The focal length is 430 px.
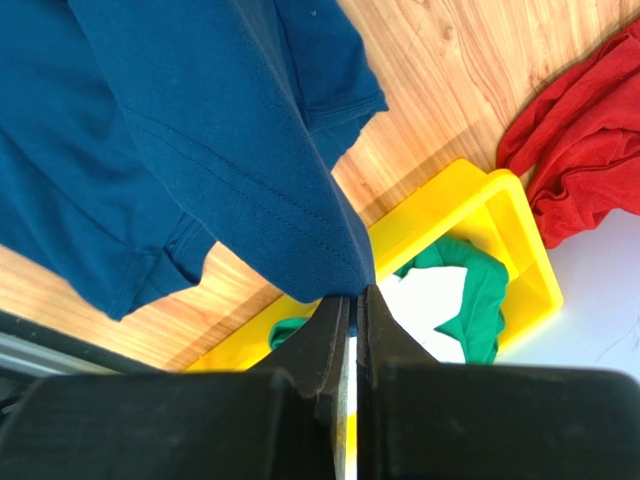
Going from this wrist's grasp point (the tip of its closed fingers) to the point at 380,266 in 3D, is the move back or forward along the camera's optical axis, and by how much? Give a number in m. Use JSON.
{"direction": "forward", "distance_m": 0.187}

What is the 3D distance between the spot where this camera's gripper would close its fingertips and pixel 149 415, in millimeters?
118

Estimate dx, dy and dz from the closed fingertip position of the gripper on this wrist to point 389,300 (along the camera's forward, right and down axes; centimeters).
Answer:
(23.1, 5.2, 3.7)

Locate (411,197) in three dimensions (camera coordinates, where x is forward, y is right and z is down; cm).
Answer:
(37.6, 8.1, -3.8)

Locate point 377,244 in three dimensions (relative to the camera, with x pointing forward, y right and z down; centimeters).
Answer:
(36.5, 5.0, 0.4)

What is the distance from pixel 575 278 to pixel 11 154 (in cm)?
53.0

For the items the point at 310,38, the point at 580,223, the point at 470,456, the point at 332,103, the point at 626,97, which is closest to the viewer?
the point at 470,456

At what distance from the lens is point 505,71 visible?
0.332 meters

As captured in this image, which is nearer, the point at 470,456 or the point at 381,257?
the point at 470,456

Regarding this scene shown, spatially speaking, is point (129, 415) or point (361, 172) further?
point (361, 172)

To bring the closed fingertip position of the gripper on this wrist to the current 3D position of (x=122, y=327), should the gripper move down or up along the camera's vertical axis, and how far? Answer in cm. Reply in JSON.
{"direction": "down", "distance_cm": 5.6}

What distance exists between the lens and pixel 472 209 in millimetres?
322

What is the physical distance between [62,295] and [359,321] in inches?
11.96

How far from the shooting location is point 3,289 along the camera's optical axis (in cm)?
31.4

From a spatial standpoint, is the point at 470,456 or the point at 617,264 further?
the point at 617,264

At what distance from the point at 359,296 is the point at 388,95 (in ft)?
0.753

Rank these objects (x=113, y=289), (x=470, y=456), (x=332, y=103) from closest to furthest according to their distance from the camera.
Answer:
(x=470, y=456) → (x=332, y=103) → (x=113, y=289)

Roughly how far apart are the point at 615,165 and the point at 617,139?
0.089ft

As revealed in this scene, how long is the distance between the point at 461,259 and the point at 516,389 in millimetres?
388

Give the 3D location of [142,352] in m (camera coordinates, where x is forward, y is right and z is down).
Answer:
(0.394, -0.157, 0.100)

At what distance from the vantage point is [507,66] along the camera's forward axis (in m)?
0.329

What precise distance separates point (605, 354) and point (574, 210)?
15.6cm

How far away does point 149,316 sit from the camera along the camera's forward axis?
1.217ft

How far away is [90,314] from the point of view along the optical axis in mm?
351

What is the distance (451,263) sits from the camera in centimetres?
39.8

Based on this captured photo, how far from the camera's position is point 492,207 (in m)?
0.401

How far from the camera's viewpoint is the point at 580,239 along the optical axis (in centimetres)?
49.1
